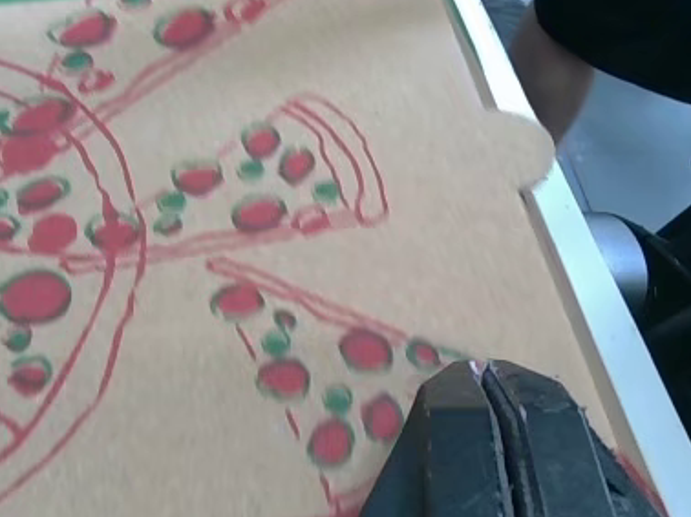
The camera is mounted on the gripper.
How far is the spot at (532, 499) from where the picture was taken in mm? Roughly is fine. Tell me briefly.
62 mm.
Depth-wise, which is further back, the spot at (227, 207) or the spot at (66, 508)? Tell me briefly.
the spot at (227, 207)
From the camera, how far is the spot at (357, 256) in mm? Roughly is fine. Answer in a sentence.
It's roughly 116 mm from the lens.
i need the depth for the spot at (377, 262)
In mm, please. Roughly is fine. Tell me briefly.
Depth: 115 mm.
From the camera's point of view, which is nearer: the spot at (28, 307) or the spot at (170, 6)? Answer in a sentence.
Pretty sure it's the spot at (28, 307).
